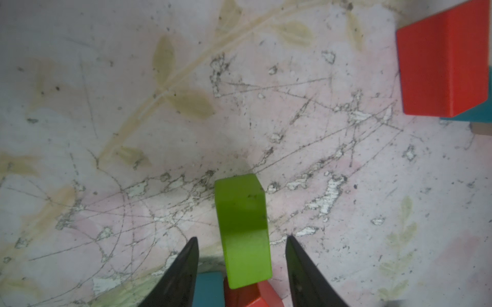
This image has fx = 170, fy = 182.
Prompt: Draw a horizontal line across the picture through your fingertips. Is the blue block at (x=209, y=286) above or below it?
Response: Below

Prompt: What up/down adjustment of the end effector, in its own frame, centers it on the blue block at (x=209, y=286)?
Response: 0.056 m down

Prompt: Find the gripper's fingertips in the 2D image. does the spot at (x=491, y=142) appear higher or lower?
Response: Higher

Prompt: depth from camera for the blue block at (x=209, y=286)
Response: 0.130 m

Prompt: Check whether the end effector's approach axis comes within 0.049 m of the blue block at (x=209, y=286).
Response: No

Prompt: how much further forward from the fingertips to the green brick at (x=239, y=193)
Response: 0.019 m

